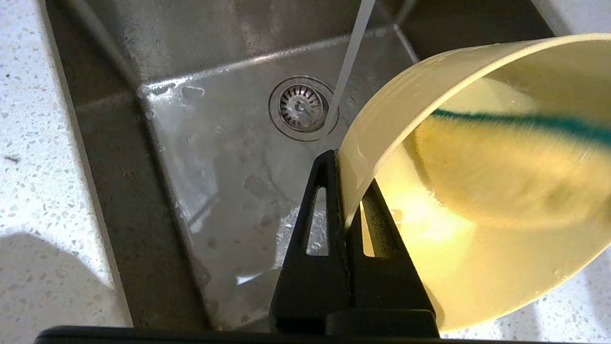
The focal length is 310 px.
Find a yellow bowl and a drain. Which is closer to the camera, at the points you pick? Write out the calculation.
Yellow bowl: pixel (499, 240), depth ≈ 14.7 cm
Drain: pixel (300, 96), depth ≈ 51.6 cm
Compare the depths: 14.7 < 51.6
Answer: yellow bowl
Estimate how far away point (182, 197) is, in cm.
44.3
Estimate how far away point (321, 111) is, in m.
0.519
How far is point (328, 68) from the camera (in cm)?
54.1
